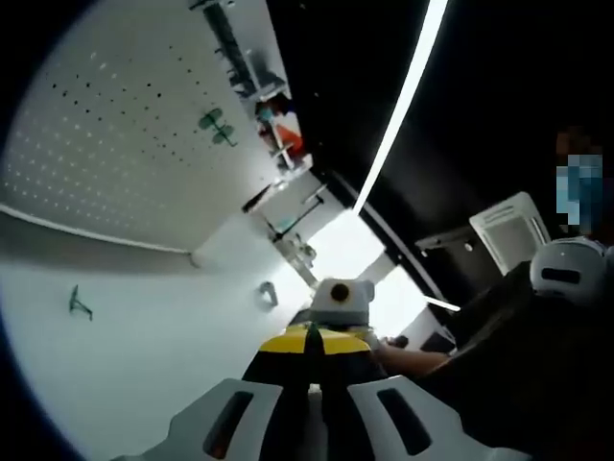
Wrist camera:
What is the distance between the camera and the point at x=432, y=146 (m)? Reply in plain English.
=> The point at x=432, y=146 sits about 2.07 metres away.
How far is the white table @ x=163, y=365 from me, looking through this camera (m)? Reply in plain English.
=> It's about 0.21 metres away.
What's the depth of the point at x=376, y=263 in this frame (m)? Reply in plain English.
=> I'd estimate 5.26 metres.
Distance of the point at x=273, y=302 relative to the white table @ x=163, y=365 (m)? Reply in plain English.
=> I get 0.66 metres.
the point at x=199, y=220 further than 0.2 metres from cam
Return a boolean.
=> true
